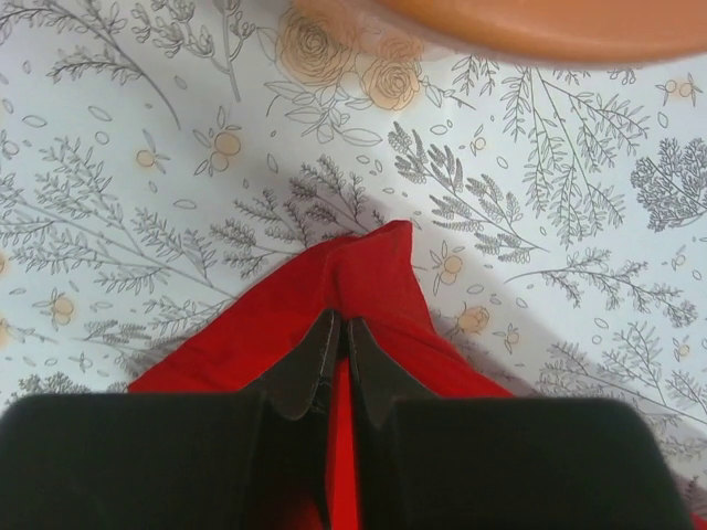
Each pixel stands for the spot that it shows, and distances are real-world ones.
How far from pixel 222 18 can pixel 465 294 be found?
0.191 m

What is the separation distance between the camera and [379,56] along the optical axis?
0.691 ft

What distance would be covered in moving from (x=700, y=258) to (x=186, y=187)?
30.0cm

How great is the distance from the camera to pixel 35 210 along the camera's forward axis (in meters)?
0.222

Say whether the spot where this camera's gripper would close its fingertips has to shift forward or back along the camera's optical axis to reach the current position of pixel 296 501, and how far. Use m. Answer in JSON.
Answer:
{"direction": "back", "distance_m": 0.093}

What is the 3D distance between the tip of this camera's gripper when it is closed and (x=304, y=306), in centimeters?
8.2

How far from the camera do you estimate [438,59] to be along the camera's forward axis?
21.3cm

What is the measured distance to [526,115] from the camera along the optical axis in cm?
22.4

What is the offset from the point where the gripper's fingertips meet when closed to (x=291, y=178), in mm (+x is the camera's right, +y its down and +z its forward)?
(-27, -65, 77)

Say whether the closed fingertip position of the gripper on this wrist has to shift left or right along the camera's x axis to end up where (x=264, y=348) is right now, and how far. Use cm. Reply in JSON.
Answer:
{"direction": "left", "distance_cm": 4.2}

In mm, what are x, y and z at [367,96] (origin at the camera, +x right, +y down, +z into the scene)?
(11, -86, 216)

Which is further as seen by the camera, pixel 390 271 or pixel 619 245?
pixel 619 245

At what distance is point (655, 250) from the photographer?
253mm

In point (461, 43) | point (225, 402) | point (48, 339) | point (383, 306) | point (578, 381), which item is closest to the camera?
point (225, 402)

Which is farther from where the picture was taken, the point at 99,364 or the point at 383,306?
the point at 99,364

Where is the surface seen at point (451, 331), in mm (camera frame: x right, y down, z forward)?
(64, 38, 260)

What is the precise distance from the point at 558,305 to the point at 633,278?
48 millimetres

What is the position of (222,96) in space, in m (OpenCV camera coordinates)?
(-0.060, -0.085, 0.212)

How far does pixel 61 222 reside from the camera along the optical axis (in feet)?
0.739

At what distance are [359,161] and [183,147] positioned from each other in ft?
0.293

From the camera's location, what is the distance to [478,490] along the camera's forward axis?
0.098ft

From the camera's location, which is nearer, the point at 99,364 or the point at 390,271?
the point at 390,271

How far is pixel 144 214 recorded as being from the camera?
227 mm

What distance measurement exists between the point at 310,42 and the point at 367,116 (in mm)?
44

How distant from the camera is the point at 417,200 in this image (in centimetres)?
23.4

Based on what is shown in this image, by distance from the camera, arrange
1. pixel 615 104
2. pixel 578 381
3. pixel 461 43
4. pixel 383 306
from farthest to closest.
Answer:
pixel 578 381 → pixel 615 104 → pixel 383 306 → pixel 461 43

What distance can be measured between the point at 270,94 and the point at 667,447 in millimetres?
350
